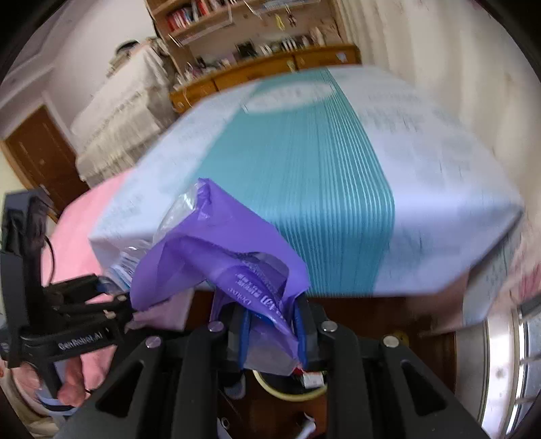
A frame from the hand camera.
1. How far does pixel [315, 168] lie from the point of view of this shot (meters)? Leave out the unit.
0.189
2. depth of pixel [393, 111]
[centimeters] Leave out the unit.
22.8
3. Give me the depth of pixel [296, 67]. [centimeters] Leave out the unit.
83.7
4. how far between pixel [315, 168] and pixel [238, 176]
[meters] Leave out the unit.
0.082
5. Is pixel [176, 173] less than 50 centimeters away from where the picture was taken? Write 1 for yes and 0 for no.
1
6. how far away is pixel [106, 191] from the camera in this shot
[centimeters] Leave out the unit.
79.6
